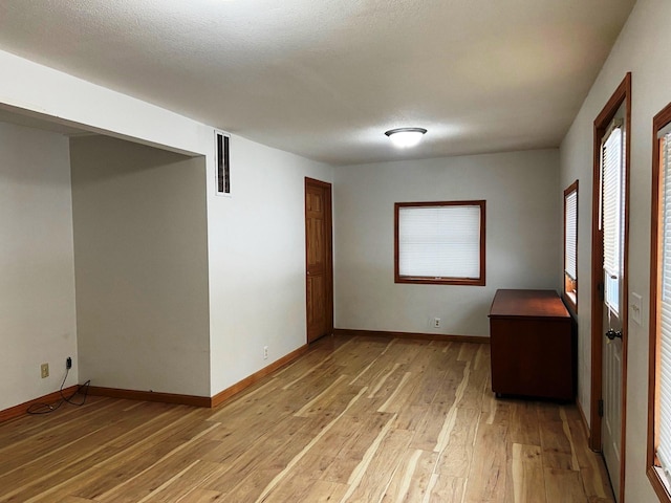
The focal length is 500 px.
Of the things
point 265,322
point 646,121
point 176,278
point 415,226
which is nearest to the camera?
point 646,121

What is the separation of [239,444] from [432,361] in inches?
108

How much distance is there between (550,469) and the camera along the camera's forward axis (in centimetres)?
299

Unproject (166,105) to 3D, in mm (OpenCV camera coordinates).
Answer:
(-1209, -1044, 3539)

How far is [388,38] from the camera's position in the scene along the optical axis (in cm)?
234

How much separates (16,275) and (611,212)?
4.47m

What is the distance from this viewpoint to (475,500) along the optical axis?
268 centimetres

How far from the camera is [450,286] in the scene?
641 centimetres

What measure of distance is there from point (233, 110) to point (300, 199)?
237cm

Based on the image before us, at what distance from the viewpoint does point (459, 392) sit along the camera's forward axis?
14.8 ft

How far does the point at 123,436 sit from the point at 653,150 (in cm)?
370

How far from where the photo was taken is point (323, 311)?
674 centimetres

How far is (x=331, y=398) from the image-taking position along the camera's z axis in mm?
4383

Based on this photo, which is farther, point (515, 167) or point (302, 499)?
point (515, 167)

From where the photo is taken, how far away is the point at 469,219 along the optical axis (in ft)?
20.8

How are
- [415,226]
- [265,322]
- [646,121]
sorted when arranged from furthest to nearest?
[415,226]
[265,322]
[646,121]

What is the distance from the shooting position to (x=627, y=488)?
2.18 m

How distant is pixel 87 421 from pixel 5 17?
305cm

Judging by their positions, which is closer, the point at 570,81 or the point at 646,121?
the point at 646,121

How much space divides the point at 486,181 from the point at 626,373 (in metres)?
4.28

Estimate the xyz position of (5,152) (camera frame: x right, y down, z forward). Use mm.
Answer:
(-2732, -821, 4105)

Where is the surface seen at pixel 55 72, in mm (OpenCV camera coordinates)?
(-1565, -998, 2766)

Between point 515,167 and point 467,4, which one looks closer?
point 467,4
